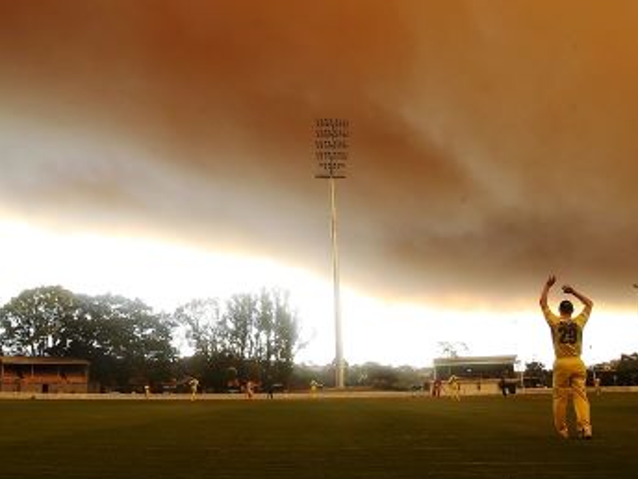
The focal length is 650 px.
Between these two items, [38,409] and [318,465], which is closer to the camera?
[318,465]

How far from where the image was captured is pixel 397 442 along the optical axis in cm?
1073

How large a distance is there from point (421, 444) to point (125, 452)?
4585 mm

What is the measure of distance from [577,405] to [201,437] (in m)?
6.57

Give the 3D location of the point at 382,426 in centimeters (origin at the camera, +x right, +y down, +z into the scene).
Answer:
(140, 432, 1497)

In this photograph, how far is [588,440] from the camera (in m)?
10.3

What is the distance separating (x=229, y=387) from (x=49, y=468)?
237 feet

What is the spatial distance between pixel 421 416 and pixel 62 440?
10.5m

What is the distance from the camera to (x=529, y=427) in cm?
1337

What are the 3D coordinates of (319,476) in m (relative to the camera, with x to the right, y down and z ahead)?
(-0.02, 2.62, 7.11)

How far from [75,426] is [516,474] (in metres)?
11.6

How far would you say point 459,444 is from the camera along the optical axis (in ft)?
33.2

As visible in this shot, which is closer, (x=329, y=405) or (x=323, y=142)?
(x=329, y=405)

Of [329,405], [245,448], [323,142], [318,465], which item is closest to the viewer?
[318,465]

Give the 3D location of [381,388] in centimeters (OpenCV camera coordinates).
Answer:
(656, 1680, 7253)

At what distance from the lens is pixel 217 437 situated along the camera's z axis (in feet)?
39.5

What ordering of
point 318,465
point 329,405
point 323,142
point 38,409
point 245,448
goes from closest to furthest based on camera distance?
point 318,465
point 245,448
point 38,409
point 329,405
point 323,142

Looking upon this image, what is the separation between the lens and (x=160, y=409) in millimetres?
28017

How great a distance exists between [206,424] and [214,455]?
7604 millimetres

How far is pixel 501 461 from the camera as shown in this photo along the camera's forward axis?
8100mm

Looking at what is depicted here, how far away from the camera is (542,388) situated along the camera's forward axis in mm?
61239

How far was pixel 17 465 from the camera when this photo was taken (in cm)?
793

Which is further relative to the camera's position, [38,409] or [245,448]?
[38,409]
